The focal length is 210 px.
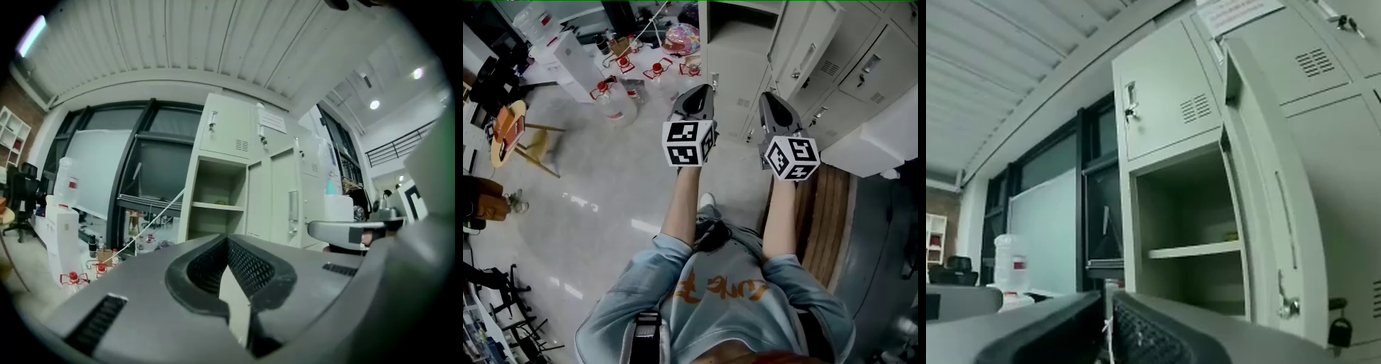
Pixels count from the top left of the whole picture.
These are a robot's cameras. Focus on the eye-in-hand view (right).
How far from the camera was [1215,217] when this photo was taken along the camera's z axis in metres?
0.823

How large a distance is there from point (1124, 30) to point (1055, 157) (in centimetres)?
158.9

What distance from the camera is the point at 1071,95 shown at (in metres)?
1.800

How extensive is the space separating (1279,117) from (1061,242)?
1986 mm

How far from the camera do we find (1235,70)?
0.244 m

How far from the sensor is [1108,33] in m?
1.484

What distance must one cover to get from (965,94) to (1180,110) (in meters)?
2.568

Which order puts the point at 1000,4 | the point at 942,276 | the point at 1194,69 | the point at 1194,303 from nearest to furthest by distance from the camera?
the point at 1194,69
the point at 1194,303
the point at 1000,4
the point at 942,276

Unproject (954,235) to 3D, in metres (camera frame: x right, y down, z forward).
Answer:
(-3.836, 1.078, 2.837)

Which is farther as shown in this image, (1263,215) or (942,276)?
(942,276)

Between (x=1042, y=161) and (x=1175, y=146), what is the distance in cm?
247.3

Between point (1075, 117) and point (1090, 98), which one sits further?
point (1075, 117)

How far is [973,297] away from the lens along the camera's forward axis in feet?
0.377

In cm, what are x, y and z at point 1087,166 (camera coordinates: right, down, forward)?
(-55.5, -13.1, 169.7)

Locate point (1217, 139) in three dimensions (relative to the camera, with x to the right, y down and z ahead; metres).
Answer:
(0.141, -0.091, 0.452)

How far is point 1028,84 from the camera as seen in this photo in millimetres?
1847

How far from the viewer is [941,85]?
1411 millimetres

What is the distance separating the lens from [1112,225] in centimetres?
171.4

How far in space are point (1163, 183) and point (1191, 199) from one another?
229mm

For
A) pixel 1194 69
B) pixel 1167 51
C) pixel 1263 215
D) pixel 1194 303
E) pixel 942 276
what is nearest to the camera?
pixel 1263 215

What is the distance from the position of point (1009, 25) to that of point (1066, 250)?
6.777 ft

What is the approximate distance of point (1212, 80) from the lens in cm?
49.1

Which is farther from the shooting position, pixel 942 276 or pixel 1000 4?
pixel 942 276
